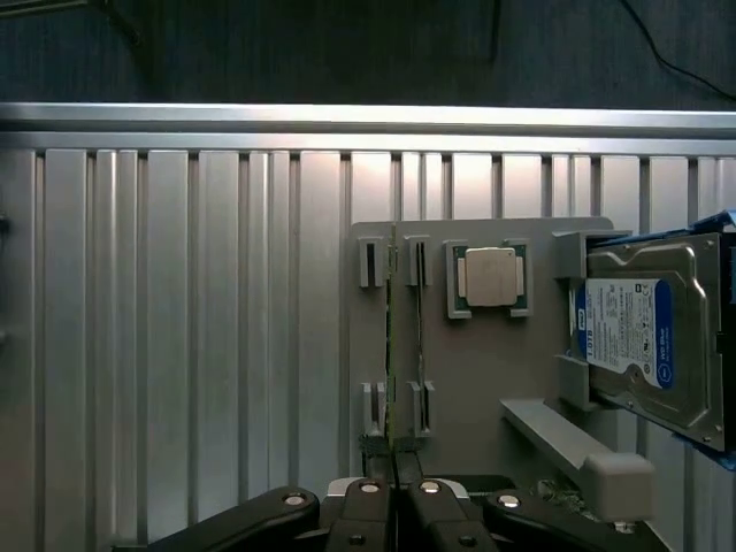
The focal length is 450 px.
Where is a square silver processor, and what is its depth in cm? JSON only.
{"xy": [491, 286], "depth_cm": 33.6}
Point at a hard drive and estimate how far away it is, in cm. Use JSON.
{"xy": [652, 327], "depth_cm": 24.7}
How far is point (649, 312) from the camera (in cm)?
25.0
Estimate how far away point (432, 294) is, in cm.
34.8
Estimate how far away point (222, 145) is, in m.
0.354
